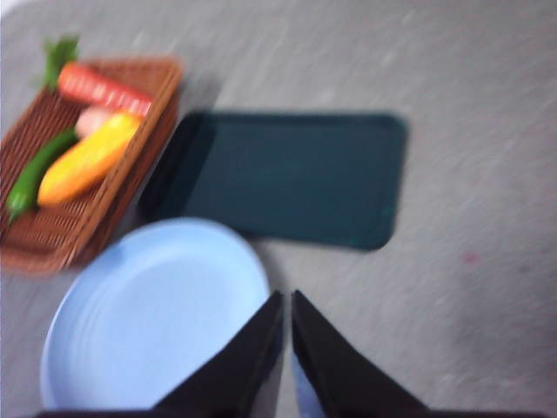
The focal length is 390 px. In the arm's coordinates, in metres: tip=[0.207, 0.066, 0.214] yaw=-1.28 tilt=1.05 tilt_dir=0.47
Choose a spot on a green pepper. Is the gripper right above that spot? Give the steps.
Green pepper: at (22, 198)
Spot straight below the gripper: (366, 414)
Offset right in the image ≈ -0.338 m
Offset up in the image ≈ 0.214 m
Image right, in the arm's axes = (cos(yaw), sin(yaw)) = (cos(-1.28), sin(-1.28)) = (0.287, -0.958)
Image up, in the arm's axes = (-sin(yaw), cos(yaw)) = (0.958, 0.287)
Move = offset right × image right + offset up × image up = -0.338 × (0.287, -0.958) + 0.214 × (0.958, 0.287) = (0.108, 0.385) m
Target = tip + move = (0.207, 0.066) + (0.108, 0.385) = (0.315, 0.451) m
Distance to move = √(0.108² + 0.385²) = 0.400 m
Lined up (within 0.02 m)? 0.400 ≥ 0.02, so no
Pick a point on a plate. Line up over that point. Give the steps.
Plate: at (163, 300)
Spot straight below the gripper: (366, 414)
Offset right in the image ≈ -0.170 m
Offset up in the image ≈ 0.097 m
Image right, in the arm's axes = (cos(yaw), sin(yaw)) = (cos(-1.28), sin(-1.28)) = (0.287, -0.958)
Image up, in the arm's axes = (-sin(yaw), cos(yaw)) = (0.958, 0.287)
Move = offset right × image right + offset up × image up = -0.170 × (0.287, -0.958) + 0.097 × (0.958, 0.287) = (0.044, 0.191) m
Target = tip + move = (0.207, 0.066) + (0.044, 0.191) = (0.251, 0.257) m
Distance to move = √(0.044² + 0.191²) = 0.196 m
Lined up to begin with (within 0.02 m)? 0.196 ≥ 0.02, so no
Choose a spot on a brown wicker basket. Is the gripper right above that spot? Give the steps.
Brown wicker basket: at (49, 239)
Spot straight below the gripper: (366, 414)
Offset right in the image ≈ -0.313 m
Offset up in the image ≈ 0.176 m
Image right, in the arm's axes = (cos(yaw), sin(yaw)) = (cos(-1.28), sin(-1.28)) = (0.287, -0.958)
Image up, in the arm's axes = (-sin(yaw), cos(yaw)) = (0.958, 0.287)
Move = offset right × image right + offset up × image up = -0.313 × (0.287, -0.958) + 0.176 × (0.958, 0.287) = (0.079, 0.350) m
Target = tip + move = (0.207, 0.066) + (0.079, 0.350) = (0.286, 0.416) m
Distance to move = √(0.079² + 0.350²) = 0.359 m
Lined up (within 0.02 m)? 0.359 ≥ 0.02, so no
